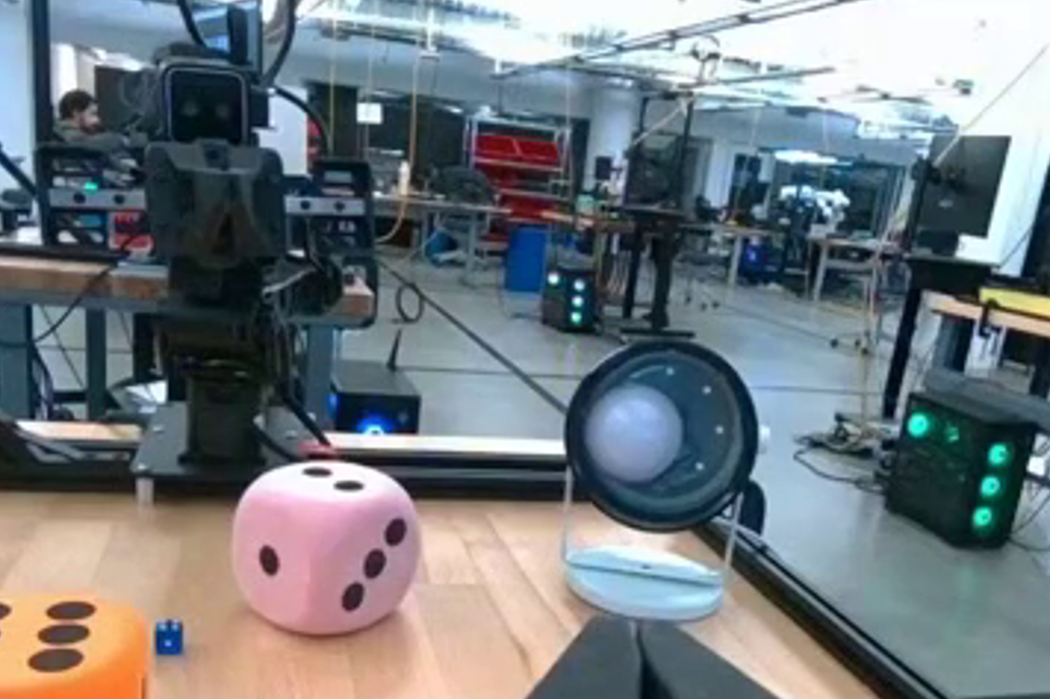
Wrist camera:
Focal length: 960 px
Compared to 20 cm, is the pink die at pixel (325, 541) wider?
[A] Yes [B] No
[B] No
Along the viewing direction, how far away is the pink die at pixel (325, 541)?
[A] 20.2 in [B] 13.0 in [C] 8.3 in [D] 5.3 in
[A] 20.2 in
